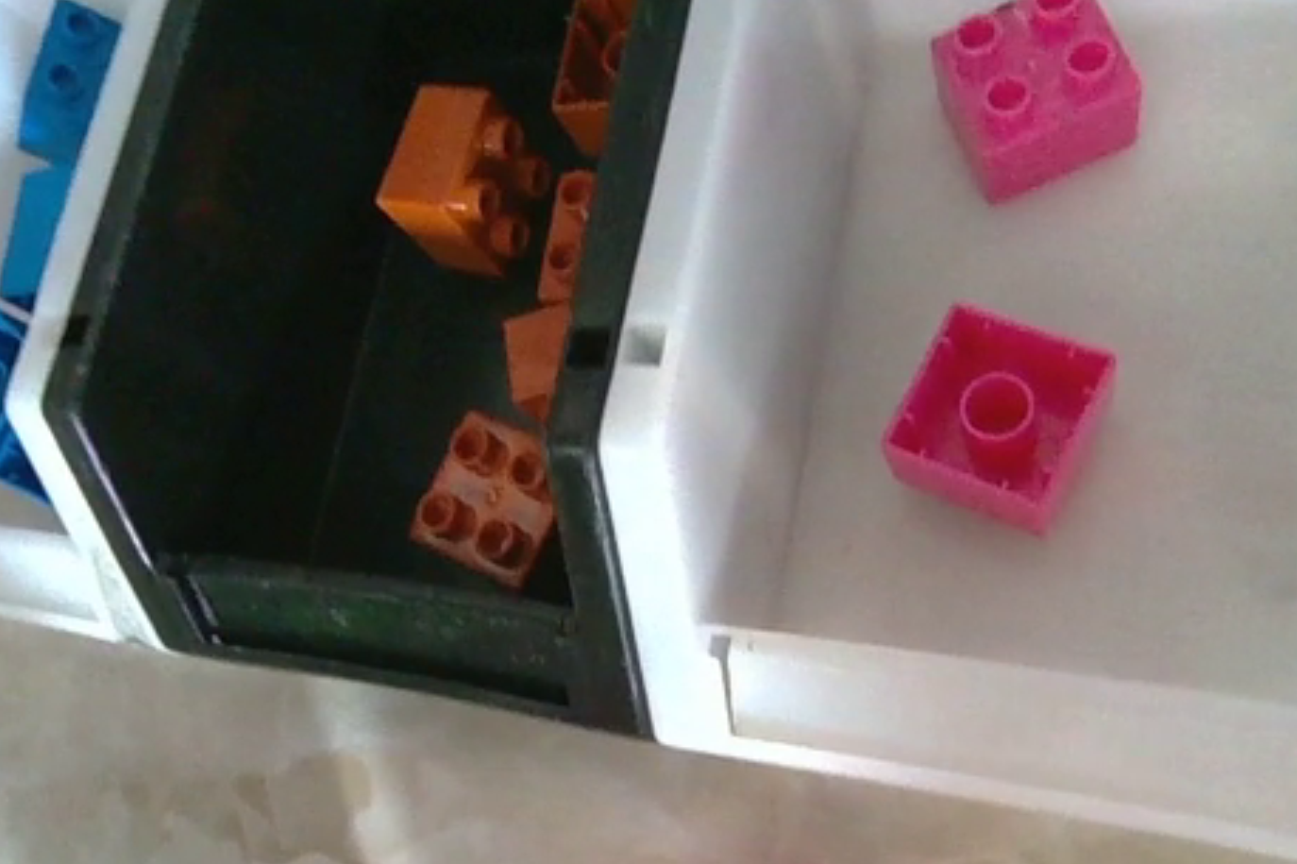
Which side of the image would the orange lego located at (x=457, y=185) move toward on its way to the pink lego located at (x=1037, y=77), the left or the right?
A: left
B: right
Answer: B
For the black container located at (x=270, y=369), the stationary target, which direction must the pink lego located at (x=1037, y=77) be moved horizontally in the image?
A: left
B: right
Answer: A
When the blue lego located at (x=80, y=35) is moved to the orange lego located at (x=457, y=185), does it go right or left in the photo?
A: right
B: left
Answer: A
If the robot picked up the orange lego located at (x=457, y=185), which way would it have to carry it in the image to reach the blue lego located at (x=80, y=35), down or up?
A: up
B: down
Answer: A
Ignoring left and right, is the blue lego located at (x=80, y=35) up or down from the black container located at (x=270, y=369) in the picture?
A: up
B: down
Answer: A
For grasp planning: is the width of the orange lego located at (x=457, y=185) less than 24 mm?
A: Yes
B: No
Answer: B
